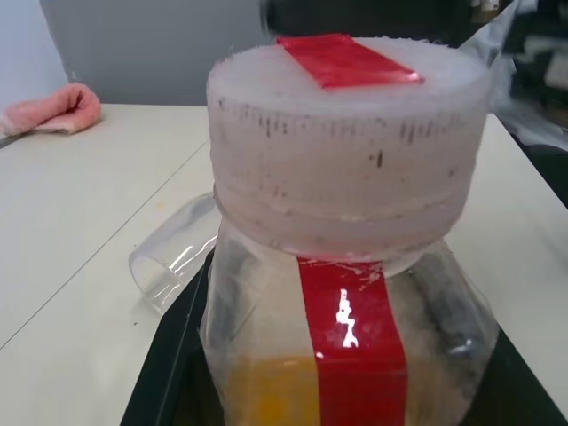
- Relative to the camera, is the spot at 532,235 nearer than the spot at 173,370? True or false?
- false
- The spot at 142,299 from the spot at 173,370, distance in cm? A rough figure will do. Spell it out.
- twenty-two centimetres
- Determine whether the spot at 59,127 is positioned at a distance of less than 83 centimetres from the camera. True or false?
- true
- What depth would a depth sensor at the camera report for the spot at 123,254 in cm? A rough figure will do. Spell it out.
- thirty centimetres
- The spot at 90,294 is how far from the camera in cm? A rough figure will do. Spell it out.
- twenty-six centimetres
- Tell me the distance from the viewpoint to the spot at 123,382. Give it in cm. A rough figure will do. Spell it out.
- twenty centimetres
